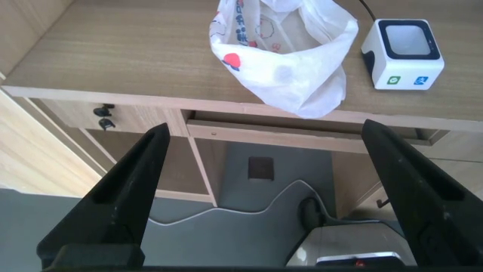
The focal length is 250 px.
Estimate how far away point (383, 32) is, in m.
0.434
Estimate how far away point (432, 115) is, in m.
0.418
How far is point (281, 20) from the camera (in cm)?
55.6
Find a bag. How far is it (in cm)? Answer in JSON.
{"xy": [283, 45], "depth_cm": 51.2}
